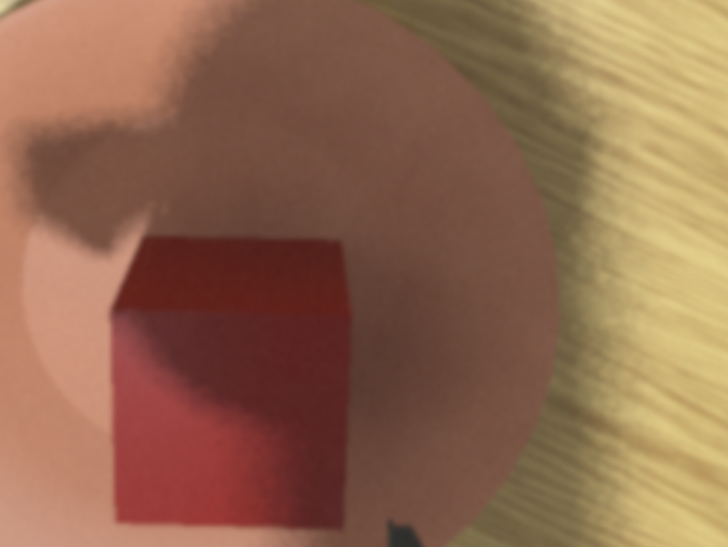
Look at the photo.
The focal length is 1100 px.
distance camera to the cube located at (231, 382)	0.220m
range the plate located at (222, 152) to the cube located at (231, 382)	0.059m
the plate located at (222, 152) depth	0.252m
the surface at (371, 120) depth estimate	0.245m
